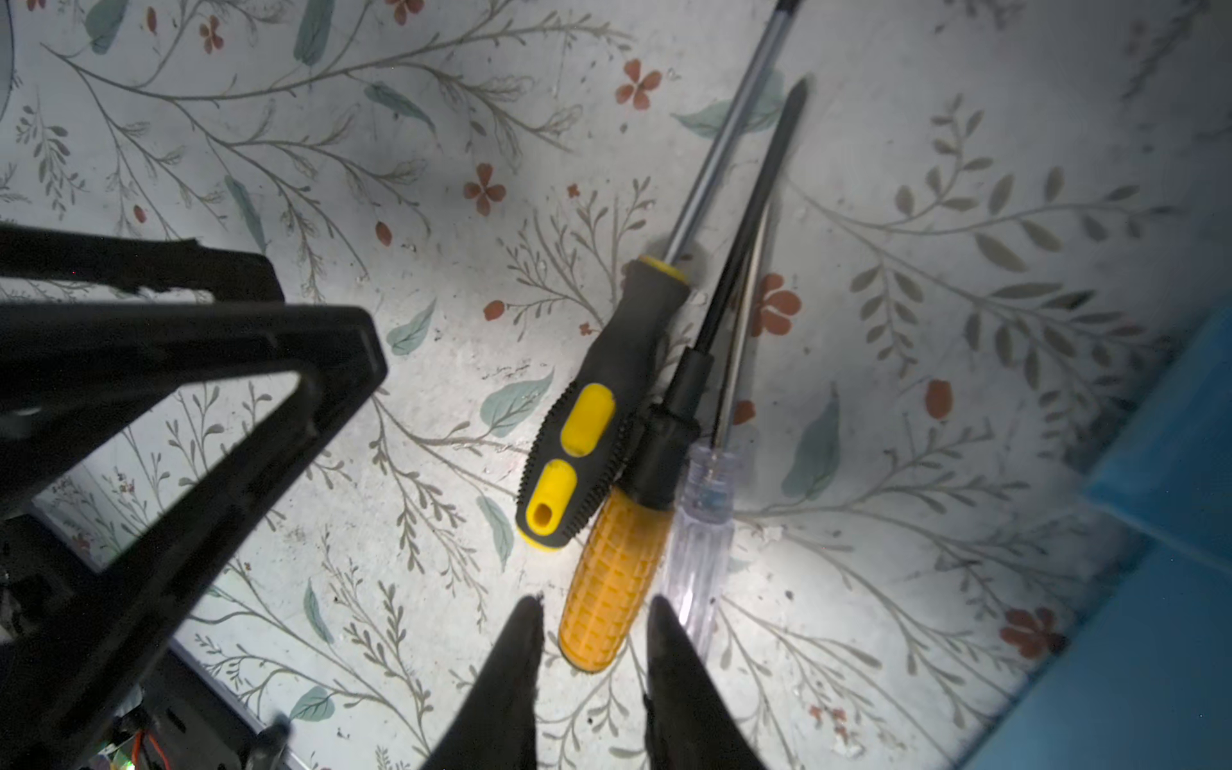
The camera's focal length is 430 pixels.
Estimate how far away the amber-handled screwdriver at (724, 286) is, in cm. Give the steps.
Real span ≈ 16.4 cm
Opposite edges: (578, 667), (804, 80)
Apparent span = √((804 − 578)² + (667 − 80)²) = 629 px
Depth = focal length × real span ÷ apparent span = 430 × 16.4 ÷ 629 = 11.2 cm
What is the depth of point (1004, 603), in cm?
11.3
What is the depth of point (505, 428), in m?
0.15
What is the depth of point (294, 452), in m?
0.08
